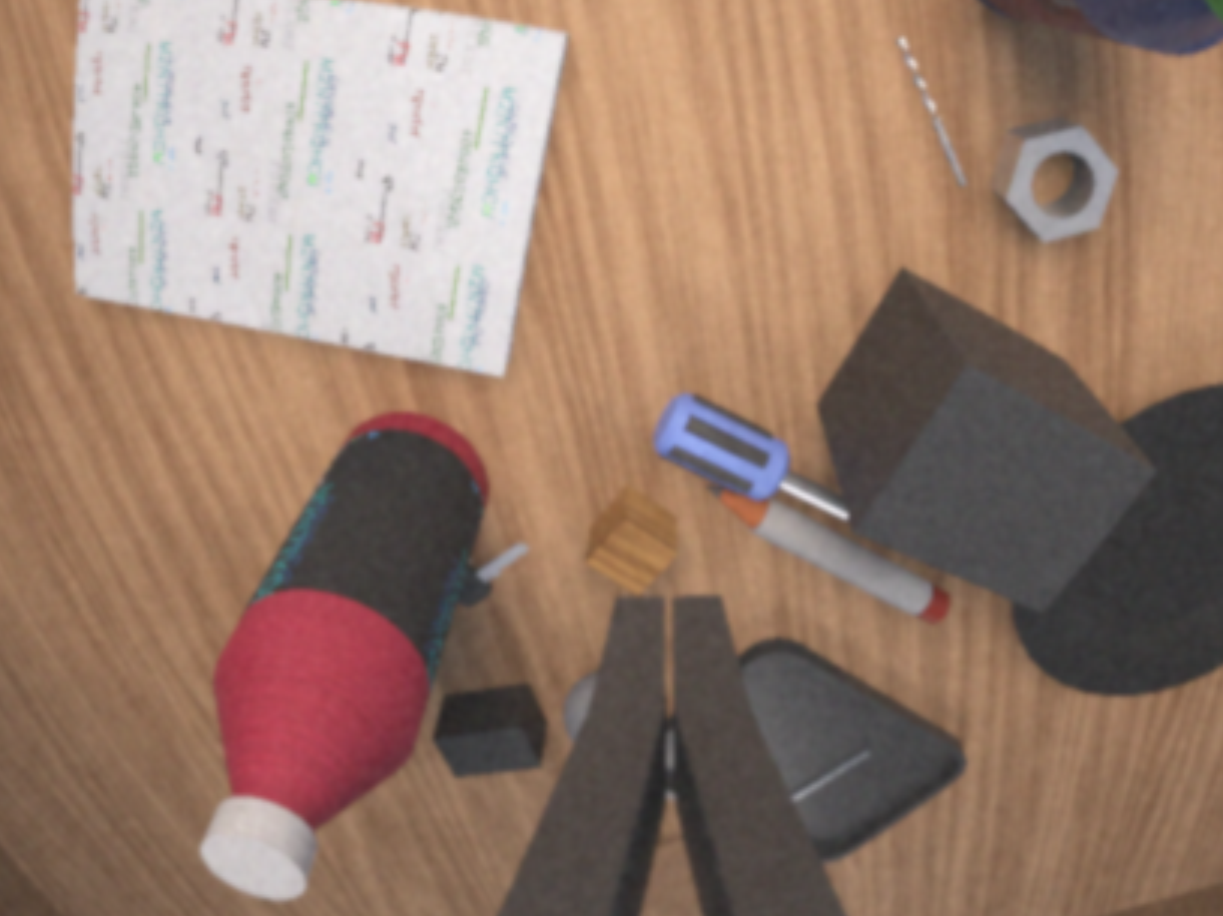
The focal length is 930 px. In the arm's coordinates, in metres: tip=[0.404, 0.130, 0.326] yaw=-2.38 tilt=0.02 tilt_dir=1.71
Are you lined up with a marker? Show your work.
Marker: at (836, 554)
Where the gripper would land: (674, 180)
Offset right in the image ≈ 0.067 m
Offset up in the image ≈ -0.151 m
Image right, in the arm's axes = (cos(yaw), sin(yaw)) = (cos(-2.38), sin(-2.38)) = (-0.724, -0.690)
Image up, in the arm's axes = (-sin(yaw), cos(yaw)) = (0.690, -0.724)
Move = offset right × image right + offset up × image up = 0.067 × (-0.724, -0.690) + (-0.151) × (0.690, -0.724) = (-0.153, 0.063) m
New position = tip + move = (0.404, 0.130) + (-0.153, 0.063) = (0.251, 0.193) m
Distance to move = √((-0.153)² + 0.063²) = 0.165 m
Lined up (within 0.02 m)? 0.165 ≥ 0.02, so no
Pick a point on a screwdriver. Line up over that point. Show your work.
Screwdriver: at (734, 451)
Where the gripper would land: (674, 180)
Offset right in the image ≈ 0.022 m
Offset up in the image ≈ -0.096 m
Image right, in the arm's axes = (cos(yaw), sin(yaw)) = (cos(-2.38), sin(-2.38)) = (-0.724, -0.690)
Image up, in the arm's axes = (-sin(yaw), cos(yaw)) = (0.690, -0.724)
Move = offset right × image right + offset up × image up = 0.022 × (-0.724, -0.690) + (-0.096) × (0.690, -0.724) = (-0.082, 0.054) m
New position = tip + move = (0.404, 0.130) + (-0.082, 0.054) = (0.322, 0.184) m
Distance to move = √((-0.082)² + 0.054²) = 0.098 m
Lined up already (within 0.02 m)? 0.098 ≥ 0.02, so no
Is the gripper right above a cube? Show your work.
Cube: at (632, 539)
Where the gripper would land: (674, 180)
Offset right in the image ≈ -0.017 m
Offset up in the image ≈ -0.136 m
Image right, in the arm's axes = (cos(yaw), sin(yaw)) = (cos(-2.38), sin(-2.38)) = (-0.724, -0.690)
Image up, in the arm's axes = (-sin(yaw), cos(yaw)) = (0.690, -0.724)
Move = offset right × image right + offset up × image up = -0.017 × (-0.724, -0.690) + (-0.136) × (0.690, -0.724) = (-0.082, 0.110) m
New position = tip + move = (0.404, 0.130) + (-0.082, 0.110) = (0.322, 0.240) m
Distance to move = √((-0.082)² + 0.110²) = 0.137 m
Lined up (within 0.02 m)? 0.137 ≥ 0.02, so no
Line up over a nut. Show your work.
Nut: at (1080, 190)
Where the gripper would land: (674, 180)
Offset right in the image ≈ 0.148 m
Offset up in the image ≈ 0.006 m
Image right, in the arm's axes = (cos(yaw), sin(yaw)) = (cos(-2.38), sin(-2.38)) = (-0.724, -0.690)
Image up, in the arm's axes = (-sin(yaw), cos(yaw)) = (0.690, -0.724)
Move = offset right × image right + offset up × image up = 0.148 × (-0.724, -0.690) + 0.006 × (0.690, -0.724) = (-0.103, -0.106) m
New position = tip + move = (0.404, 0.130) + (-0.103, -0.106) = (0.301, 0.024) m
Distance to move = √((-0.103)² + (-0.106)²) = 0.148 m
Lined up already (within 0.02 m)? 0.148 ≥ 0.02, so no
